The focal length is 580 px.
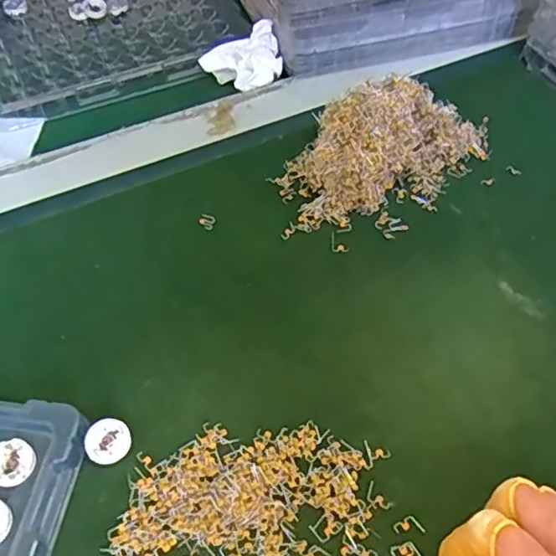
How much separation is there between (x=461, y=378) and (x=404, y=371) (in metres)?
0.04

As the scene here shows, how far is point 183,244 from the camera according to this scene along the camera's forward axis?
405 mm

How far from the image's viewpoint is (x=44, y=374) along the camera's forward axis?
34.0 cm

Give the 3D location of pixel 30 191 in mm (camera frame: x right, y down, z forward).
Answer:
(-184, -64, 435)

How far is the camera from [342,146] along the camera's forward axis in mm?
418

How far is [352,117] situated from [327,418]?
0.710 ft

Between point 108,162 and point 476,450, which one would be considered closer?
point 476,450

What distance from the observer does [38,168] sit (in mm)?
451

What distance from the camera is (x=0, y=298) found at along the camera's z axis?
37.5cm

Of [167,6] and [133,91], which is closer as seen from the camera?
[133,91]

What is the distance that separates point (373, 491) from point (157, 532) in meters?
0.11

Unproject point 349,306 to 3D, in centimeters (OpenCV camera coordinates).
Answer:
(4.6, 1.8, 37.5)

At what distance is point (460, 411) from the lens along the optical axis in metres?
0.34

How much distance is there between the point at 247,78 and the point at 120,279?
0.744 feet

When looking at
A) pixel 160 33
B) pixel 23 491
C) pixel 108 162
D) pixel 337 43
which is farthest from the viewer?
pixel 160 33

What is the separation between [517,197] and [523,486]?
24.2 cm

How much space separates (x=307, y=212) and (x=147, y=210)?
11.6cm

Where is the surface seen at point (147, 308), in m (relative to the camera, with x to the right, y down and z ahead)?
(-0.084, 0.020, 0.376)

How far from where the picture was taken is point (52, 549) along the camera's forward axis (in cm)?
28.5

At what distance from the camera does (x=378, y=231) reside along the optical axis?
0.41 meters

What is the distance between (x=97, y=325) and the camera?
1.199ft

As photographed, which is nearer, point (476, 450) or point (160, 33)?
point (476, 450)

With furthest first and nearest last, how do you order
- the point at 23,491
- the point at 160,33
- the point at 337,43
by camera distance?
the point at 160,33 > the point at 337,43 > the point at 23,491
